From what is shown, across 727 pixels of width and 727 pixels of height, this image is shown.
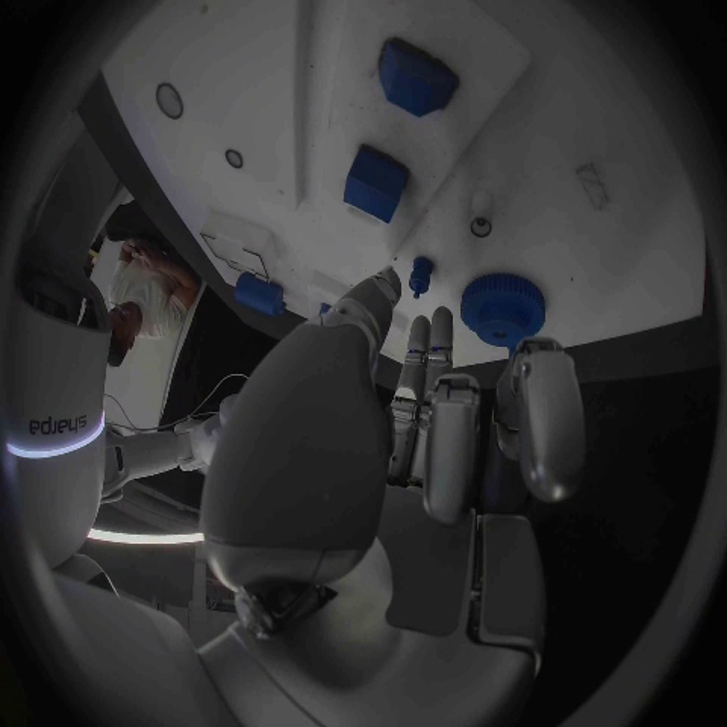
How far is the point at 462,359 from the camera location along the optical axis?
24.4cm

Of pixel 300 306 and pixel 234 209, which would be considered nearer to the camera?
pixel 234 209

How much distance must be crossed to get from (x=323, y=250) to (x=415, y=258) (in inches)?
2.93

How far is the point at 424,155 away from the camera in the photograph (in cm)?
6.1

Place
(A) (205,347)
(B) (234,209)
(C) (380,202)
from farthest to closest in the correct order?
(A) (205,347) → (B) (234,209) → (C) (380,202)

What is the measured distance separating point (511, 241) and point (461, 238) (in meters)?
0.028

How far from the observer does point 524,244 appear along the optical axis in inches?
3.18

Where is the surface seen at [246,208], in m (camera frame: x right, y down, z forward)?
(-0.096, -0.099, 0.127)

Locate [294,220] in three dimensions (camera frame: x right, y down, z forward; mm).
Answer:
(-53, -84, 130)

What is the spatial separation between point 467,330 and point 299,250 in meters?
0.167

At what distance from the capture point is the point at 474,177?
0.067m

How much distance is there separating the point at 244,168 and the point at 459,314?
0.181m

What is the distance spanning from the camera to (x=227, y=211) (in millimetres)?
133

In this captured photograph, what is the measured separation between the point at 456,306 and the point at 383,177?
0.376 ft

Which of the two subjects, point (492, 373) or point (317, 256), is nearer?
point (317, 256)

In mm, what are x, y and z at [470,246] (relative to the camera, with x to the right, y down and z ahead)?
(60, -54, 101)

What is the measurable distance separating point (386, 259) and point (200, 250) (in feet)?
0.963

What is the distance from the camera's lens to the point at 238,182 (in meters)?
0.095

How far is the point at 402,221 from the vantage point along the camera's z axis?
0.315 ft

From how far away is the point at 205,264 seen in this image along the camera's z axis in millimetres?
272

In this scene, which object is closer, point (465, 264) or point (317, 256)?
point (465, 264)

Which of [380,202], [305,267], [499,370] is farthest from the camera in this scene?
[499,370]

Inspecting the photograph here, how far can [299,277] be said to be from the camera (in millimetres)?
209
